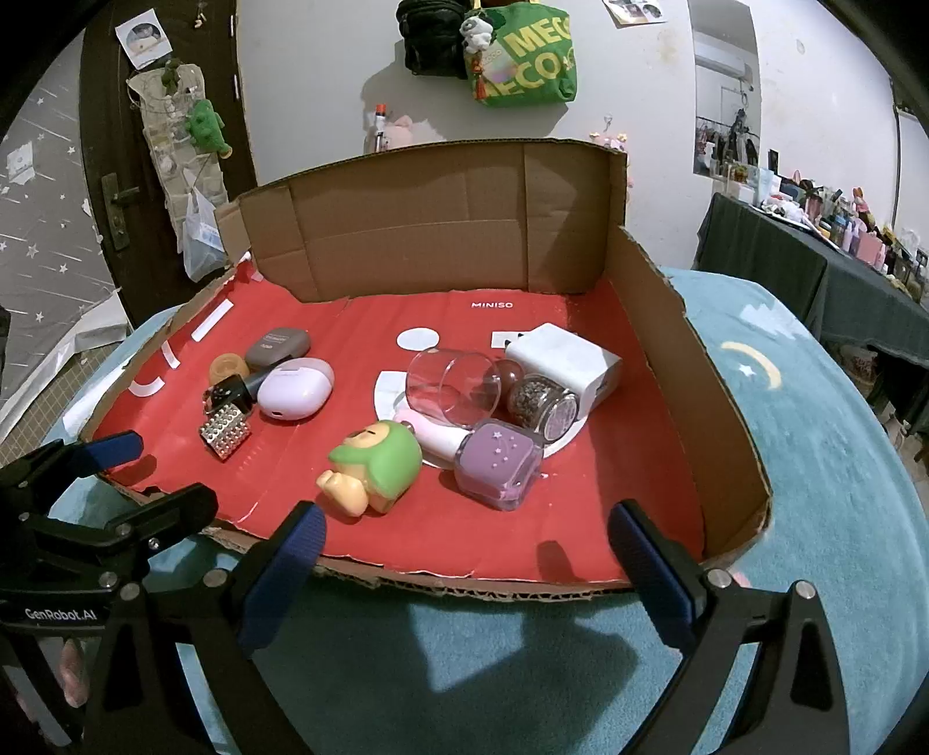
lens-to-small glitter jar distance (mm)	174
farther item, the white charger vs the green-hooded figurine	white charger
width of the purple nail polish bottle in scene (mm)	37
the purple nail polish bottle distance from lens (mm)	155
